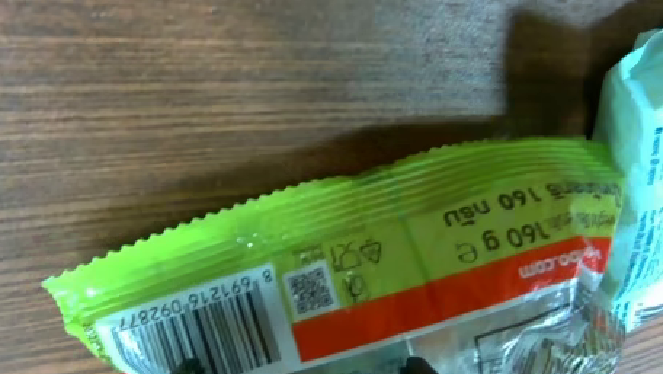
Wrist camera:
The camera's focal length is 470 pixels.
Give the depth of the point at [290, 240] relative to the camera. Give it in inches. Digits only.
3.7
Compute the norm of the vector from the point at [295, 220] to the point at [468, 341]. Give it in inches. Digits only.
1.7
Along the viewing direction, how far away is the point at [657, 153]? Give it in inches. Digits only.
4.5
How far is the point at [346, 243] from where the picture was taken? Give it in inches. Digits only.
3.7
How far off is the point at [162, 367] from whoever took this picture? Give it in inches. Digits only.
3.5
